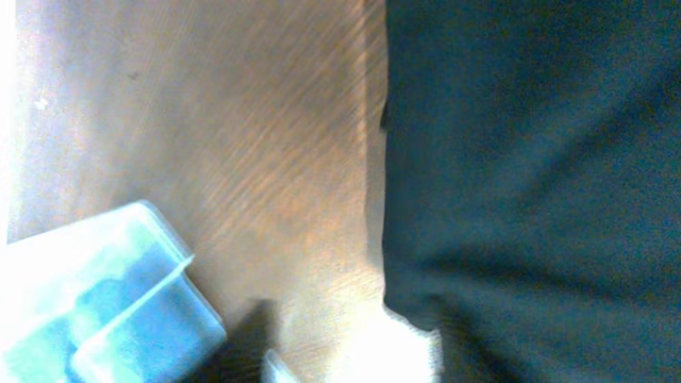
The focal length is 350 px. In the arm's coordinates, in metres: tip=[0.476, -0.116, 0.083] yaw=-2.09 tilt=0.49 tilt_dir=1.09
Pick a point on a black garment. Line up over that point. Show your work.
Black garment: at (533, 233)
Where the gripper would land: (417, 204)
Error right in the picture: about 0.048 m
Error up in the picture: about -0.005 m
Picture right, in the arm's axes = (cos(yaw), sin(yaw)) = (cos(-2.09), sin(-2.09)) = (-0.496, -0.868)
Picture up, in the arm's axes = (-sin(yaw), cos(yaw)) = (0.868, -0.496)
Move = error right * picture right + error up * picture up = 0.048 * (-0.496, -0.868) + (-0.005) * (0.868, -0.496) = (-0.028, -0.039) m
New position = tip + move = (0.476, -0.116) + (-0.028, -0.039) = (0.448, -0.155) m
Distance to move = sqrt((-0.028)^2 + (-0.039)^2) = 0.048 m
Lined up before the move (within 0.02 m)? 0.048 >= 0.02, so no
